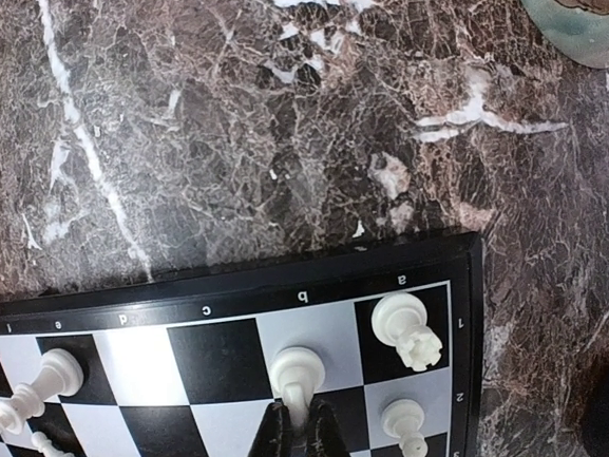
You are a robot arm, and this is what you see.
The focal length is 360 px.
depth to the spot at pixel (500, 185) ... 12 centimeters
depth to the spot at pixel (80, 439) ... 12 centimeters
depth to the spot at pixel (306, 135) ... 12 centimeters
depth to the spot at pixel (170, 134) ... 12 centimeters
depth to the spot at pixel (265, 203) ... 12 centimeters
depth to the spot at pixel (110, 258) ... 13 centimeters
